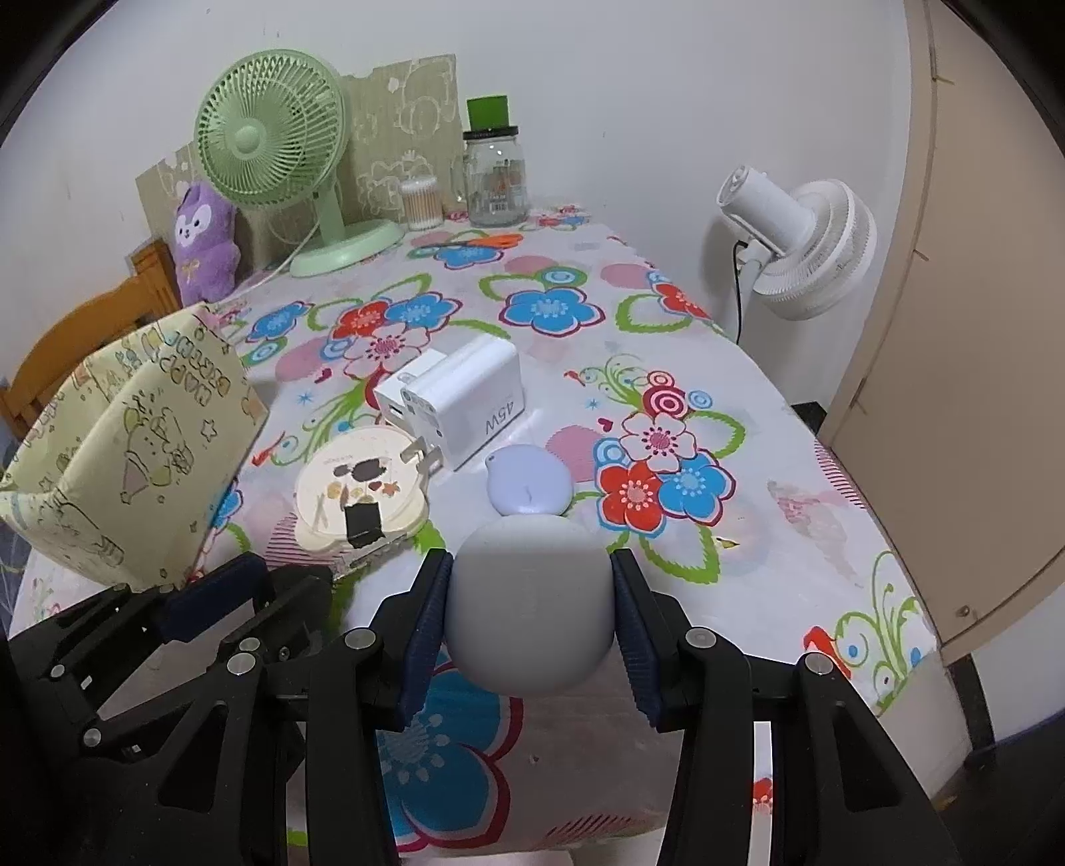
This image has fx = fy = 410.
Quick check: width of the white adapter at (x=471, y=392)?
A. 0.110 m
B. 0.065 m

B

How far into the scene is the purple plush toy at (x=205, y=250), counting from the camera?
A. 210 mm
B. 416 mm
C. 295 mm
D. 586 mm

B

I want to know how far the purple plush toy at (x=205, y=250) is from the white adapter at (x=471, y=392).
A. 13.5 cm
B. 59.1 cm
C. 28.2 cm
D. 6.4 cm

B

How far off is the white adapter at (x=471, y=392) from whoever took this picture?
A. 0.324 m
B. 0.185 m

B

